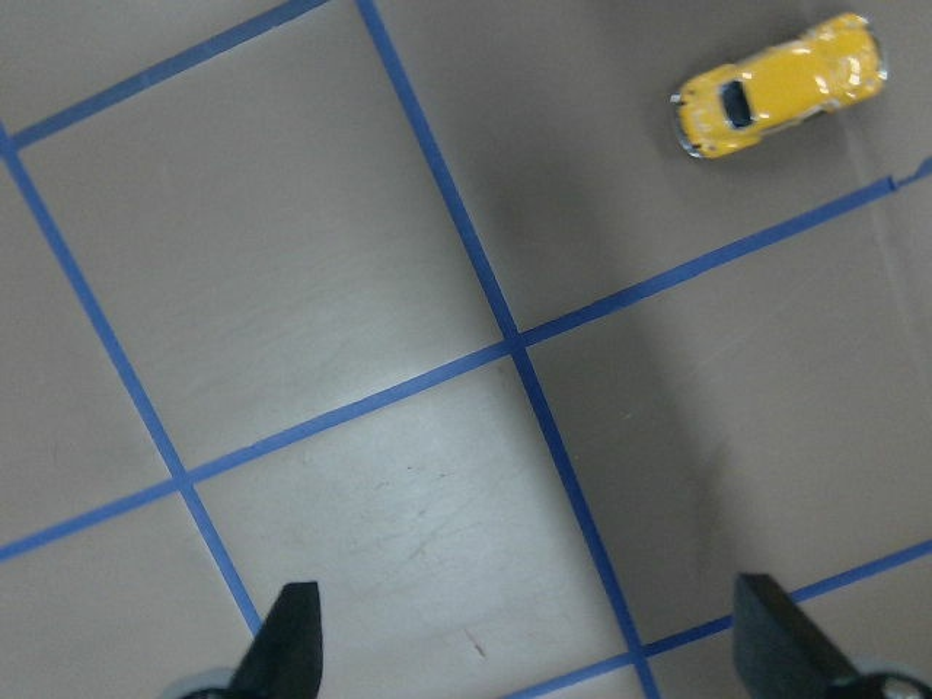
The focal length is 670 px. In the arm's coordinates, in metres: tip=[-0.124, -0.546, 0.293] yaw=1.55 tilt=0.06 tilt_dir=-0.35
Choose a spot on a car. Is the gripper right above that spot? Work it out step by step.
Car: pixel (830, 69)
Spot straight below the gripper: (496, 366)
Gap right in the image ≈ 0.187 m
Gap up in the image ≈ 0.179 m
Image right, in the arm's axes = (cos(yaw), sin(yaw)) = (cos(1.55), sin(1.55)) = (0.021, 1.000)
Image up, in the arm's axes = (-sin(yaw), cos(yaw)) = (-1.000, 0.021)
Move = gap right · image right + gap up · image up = 0.187 · (0.021, 1.000) + 0.179 · (-1.000, 0.021) = (-0.175, 0.191) m
New position = tip + move = (-0.124, -0.546) + (-0.175, 0.191) = (-0.299, -0.355) m
Length of the move = √((-0.175)² + 0.191²) = 0.259 m
Lined up (within 0.02 m)? 0.259 ≥ 0.02, so no
